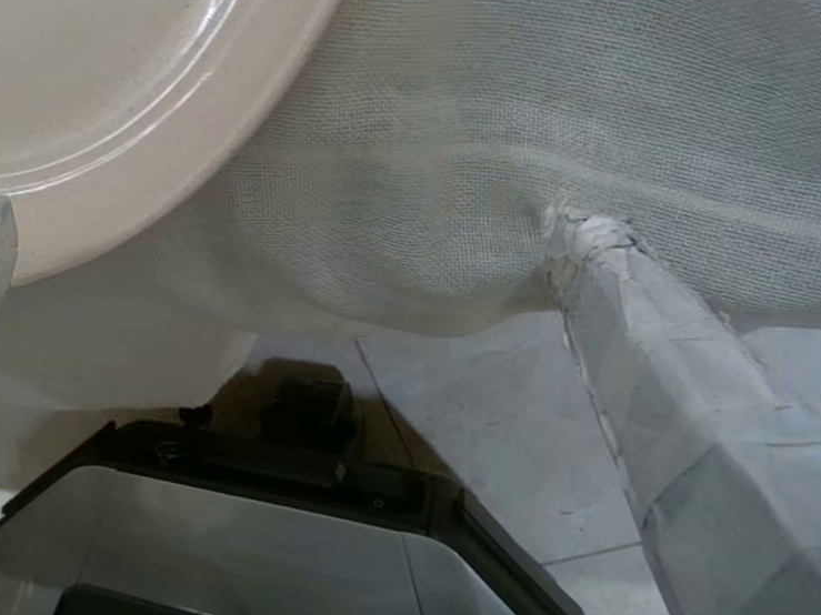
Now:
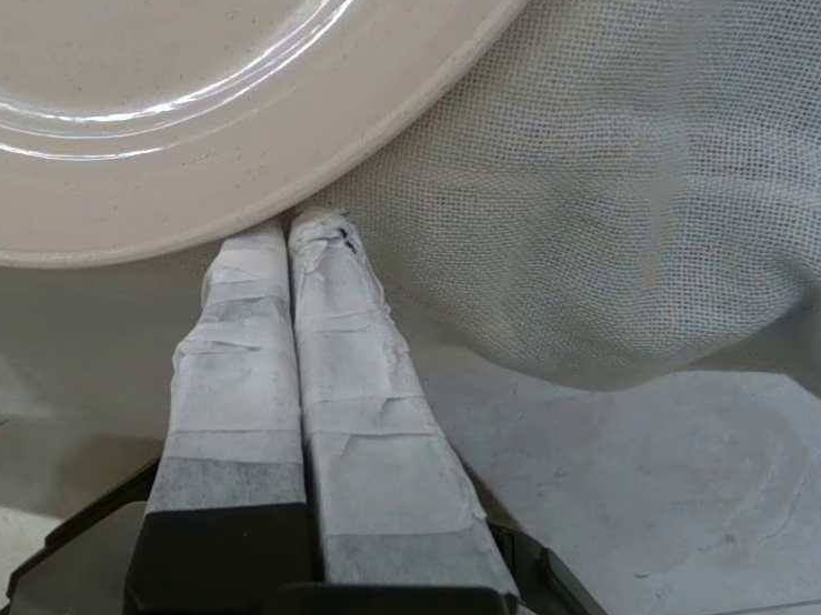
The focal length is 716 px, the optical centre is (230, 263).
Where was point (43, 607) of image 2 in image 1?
[3, 573]
